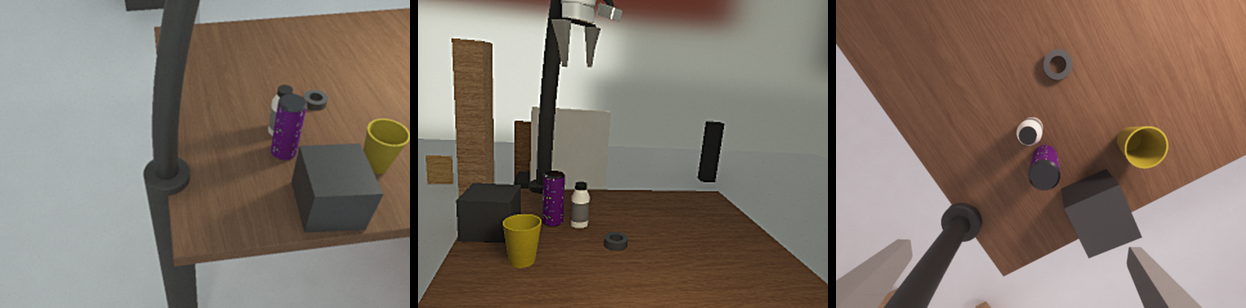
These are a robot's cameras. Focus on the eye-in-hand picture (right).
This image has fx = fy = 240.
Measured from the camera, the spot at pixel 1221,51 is 45.3 centimetres away.
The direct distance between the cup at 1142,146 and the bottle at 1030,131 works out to 24.5 centimetres.
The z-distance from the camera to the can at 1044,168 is 37.6 centimetres.
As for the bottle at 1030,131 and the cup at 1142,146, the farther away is the cup.
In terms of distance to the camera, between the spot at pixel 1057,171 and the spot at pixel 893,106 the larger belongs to the spot at pixel 893,106.
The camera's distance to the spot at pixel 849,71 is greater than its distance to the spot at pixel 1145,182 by 82.8 centimetres.
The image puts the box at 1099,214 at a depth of 42.8 centimetres.
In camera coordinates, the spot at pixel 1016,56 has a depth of 46.6 centimetres.
